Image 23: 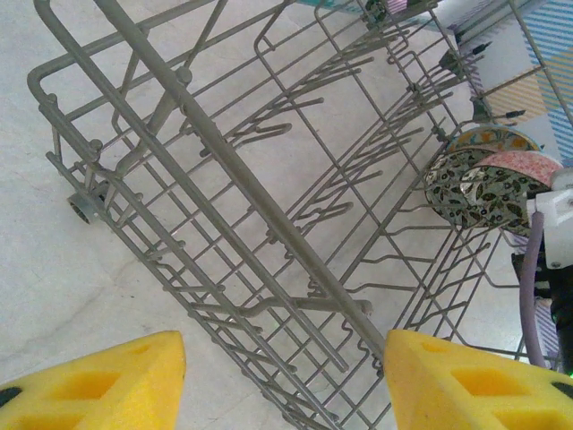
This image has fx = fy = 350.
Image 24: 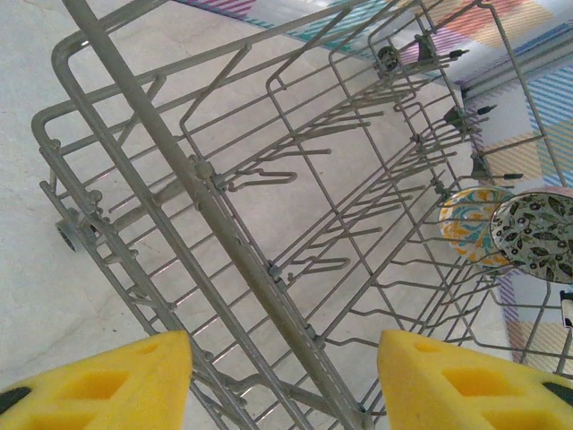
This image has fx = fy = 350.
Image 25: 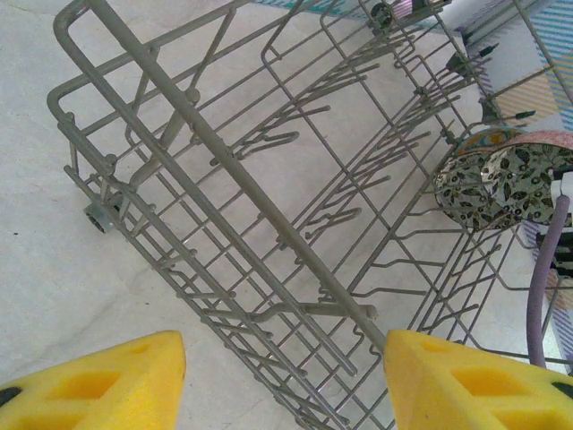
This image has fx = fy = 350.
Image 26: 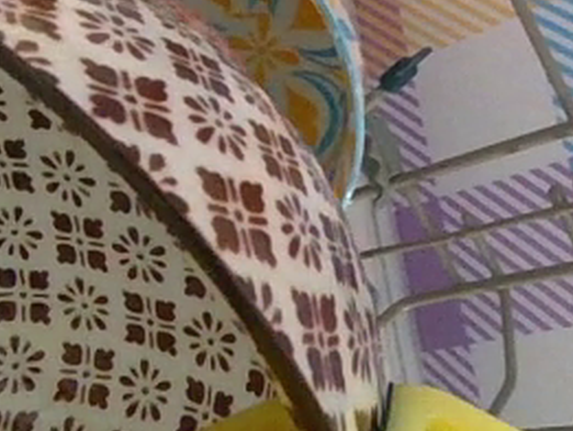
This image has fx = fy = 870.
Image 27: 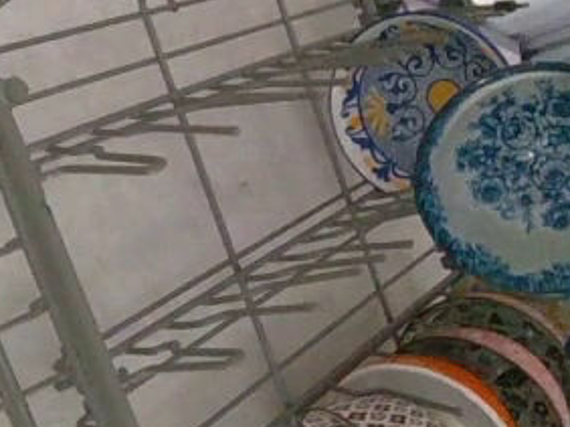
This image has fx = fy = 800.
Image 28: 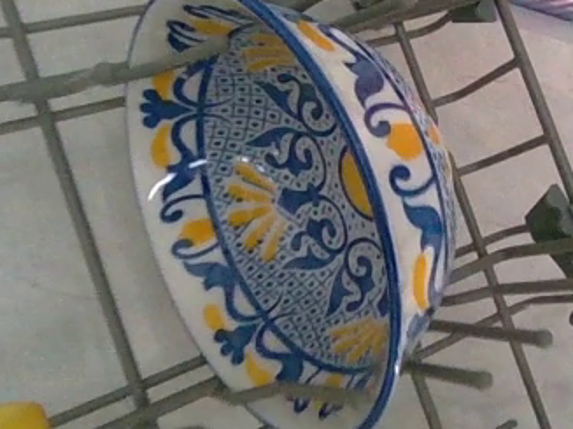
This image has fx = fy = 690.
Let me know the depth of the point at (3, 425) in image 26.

around 145 mm

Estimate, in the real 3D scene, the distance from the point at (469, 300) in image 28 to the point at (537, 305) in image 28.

around 65 mm

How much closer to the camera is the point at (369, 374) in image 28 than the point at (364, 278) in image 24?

272 mm

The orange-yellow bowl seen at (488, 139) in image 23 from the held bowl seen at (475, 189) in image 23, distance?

around 76 mm

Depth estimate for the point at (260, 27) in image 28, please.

around 178 mm

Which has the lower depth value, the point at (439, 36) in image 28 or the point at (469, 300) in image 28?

the point at (469, 300) in image 28

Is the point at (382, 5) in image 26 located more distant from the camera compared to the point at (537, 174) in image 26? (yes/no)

yes

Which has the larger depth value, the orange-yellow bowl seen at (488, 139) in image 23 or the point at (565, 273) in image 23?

the orange-yellow bowl seen at (488, 139) in image 23

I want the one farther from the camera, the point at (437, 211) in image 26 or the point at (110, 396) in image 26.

the point at (437, 211) in image 26

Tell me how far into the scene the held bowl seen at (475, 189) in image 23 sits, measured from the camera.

around 427 mm

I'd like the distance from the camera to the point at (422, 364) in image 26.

around 519 mm

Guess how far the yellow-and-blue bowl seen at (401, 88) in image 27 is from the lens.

around 530 mm

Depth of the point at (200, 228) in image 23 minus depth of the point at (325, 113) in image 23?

around -117 mm

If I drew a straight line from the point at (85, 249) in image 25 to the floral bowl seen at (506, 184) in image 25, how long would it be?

around 445 mm

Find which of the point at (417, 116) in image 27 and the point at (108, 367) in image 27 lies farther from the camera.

the point at (417, 116) in image 27

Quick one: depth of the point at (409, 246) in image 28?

around 139 mm

